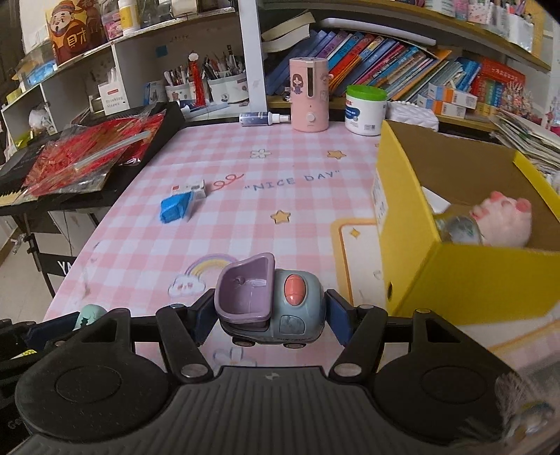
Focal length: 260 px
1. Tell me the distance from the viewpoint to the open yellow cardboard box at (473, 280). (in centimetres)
about 15 cm
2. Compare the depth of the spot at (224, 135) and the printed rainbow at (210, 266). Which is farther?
the spot at (224, 135)
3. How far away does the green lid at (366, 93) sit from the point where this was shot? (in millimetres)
about 455 mm
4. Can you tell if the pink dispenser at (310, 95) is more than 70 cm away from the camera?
no
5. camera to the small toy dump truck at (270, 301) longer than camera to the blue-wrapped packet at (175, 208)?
no
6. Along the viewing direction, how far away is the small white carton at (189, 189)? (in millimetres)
about 378 mm
